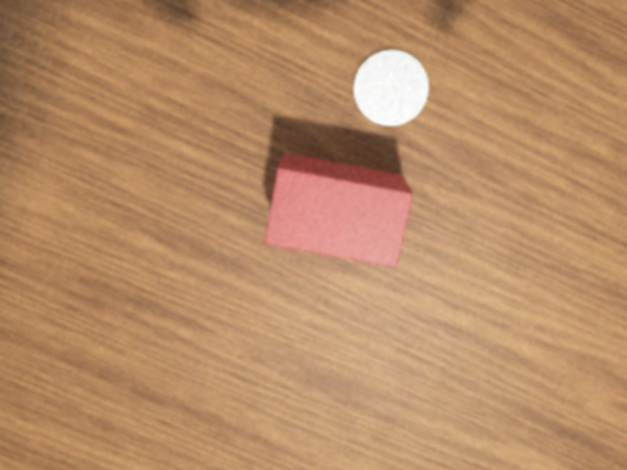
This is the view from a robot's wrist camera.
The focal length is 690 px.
depth reading for the coin at 391,88 (inches): 9.0
closest between the surface at 567,404 and the block at 340,211: block at 340,211
depth at the surface at 423,264 (inches): 9.7
the surface at 412,317 depth estimate (inches): 9.9
depth reading for the surface at 150,273 (inches): 9.8
